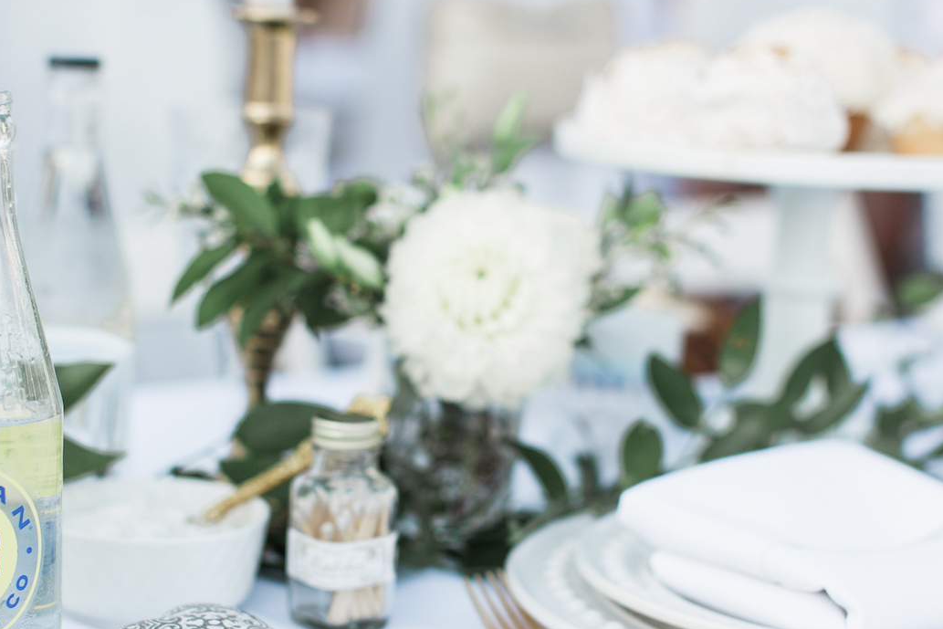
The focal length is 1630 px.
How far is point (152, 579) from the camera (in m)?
0.68
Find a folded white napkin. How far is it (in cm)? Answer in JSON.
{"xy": [840, 547], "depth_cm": 68.2}
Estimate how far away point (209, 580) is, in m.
0.69
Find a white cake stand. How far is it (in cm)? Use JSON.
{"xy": [805, 216], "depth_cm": 97.9}
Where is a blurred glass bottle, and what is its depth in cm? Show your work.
Position in the image: (82, 257)
Opposite edges: (63, 57), (101, 448)
Span in pixels = √((101 − 63)² + (448 − 57)²) = 393 px
Actual span ≈ 19.4 cm
Distance = focal length × actual span ÷ span in pixels = 1630 × 19.4 ÷ 393 = 80.5 cm
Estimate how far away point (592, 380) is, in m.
0.94
